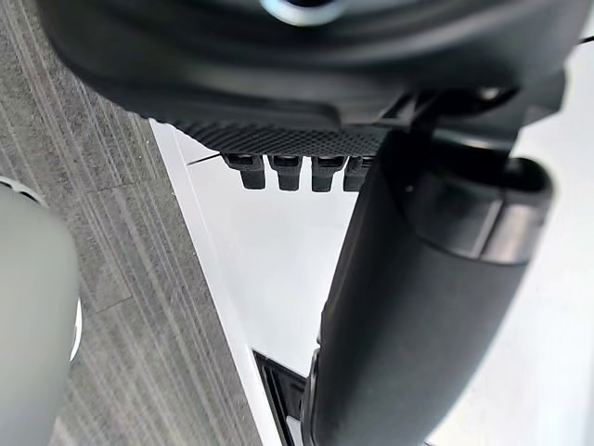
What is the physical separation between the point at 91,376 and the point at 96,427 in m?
0.104

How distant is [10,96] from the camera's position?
0.440 metres

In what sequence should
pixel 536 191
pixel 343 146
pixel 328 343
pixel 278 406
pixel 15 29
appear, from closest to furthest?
pixel 536 191, pixel 328 343, pixel 343 146, pixel 15 29, pixel 278 406

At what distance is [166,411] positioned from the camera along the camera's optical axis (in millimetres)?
643

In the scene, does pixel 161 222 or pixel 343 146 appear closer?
pixel 343 146

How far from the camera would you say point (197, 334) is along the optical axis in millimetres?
691

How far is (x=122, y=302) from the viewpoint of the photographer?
57.1 centimetres

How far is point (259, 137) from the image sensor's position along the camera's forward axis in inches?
2.97

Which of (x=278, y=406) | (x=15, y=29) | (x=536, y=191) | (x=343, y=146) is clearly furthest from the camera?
(x=278, y=406)

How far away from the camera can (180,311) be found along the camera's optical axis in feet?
2.157

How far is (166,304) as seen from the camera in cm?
63.4

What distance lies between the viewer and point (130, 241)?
1.890ft

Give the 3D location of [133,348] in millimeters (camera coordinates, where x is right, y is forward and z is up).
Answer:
(-374, 587, -232)

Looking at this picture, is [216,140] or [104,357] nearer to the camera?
[216,140]

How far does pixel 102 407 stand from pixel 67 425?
58mm

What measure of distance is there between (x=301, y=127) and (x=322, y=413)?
6.7cm

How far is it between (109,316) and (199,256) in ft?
0.690

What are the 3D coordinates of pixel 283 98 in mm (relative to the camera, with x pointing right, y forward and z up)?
(-5, 50, 25)

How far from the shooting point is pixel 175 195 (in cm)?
63.8

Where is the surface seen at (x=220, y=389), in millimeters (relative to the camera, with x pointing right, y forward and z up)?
(-239, 744, -403)

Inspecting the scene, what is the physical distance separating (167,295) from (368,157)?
65.1 centimetres

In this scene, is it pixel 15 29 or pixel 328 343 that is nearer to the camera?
pixel 328 343

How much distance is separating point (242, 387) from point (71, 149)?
27.54 inches
